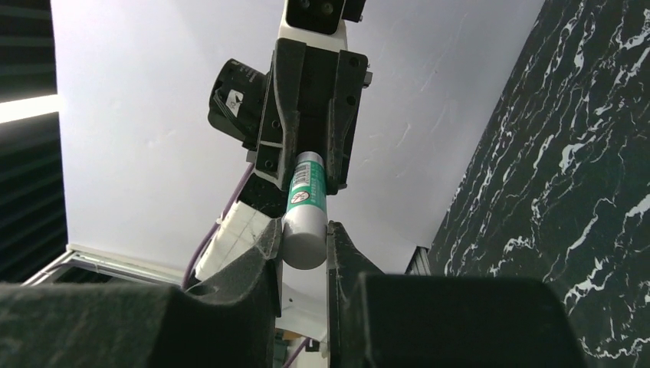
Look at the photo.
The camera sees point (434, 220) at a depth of 32 inches.
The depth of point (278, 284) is 3 inches.
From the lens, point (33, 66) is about 78 inches away.
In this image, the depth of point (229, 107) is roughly 13 inches.
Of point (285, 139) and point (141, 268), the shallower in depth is point (285, 139).
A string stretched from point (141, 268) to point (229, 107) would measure 32 inches.
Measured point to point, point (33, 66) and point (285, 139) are 103 inches apart.
